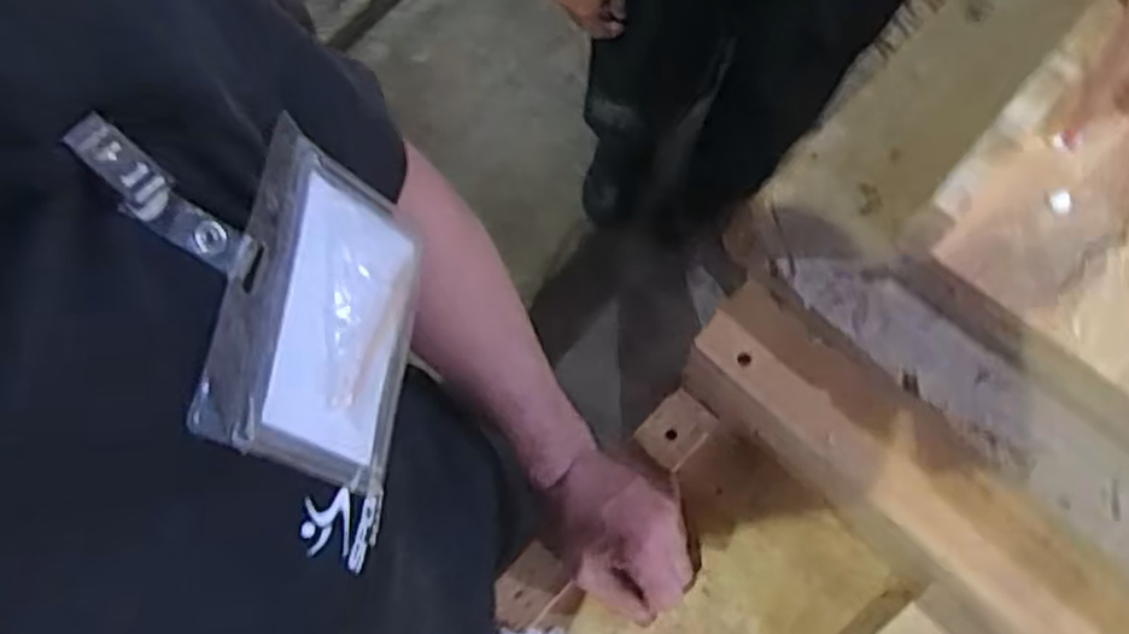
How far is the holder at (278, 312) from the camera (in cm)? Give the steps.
Edges: (81, 120), (381, 494)
Actual span ≈ 14.4 cm
Apparent span = √((381 - 81)² + (494 - 120)²) = 479 px
Focal length ≈ 890 px
Distance = focal length · actual span / apparent span = 890 · 14.4 / 479 = 26.8 cm
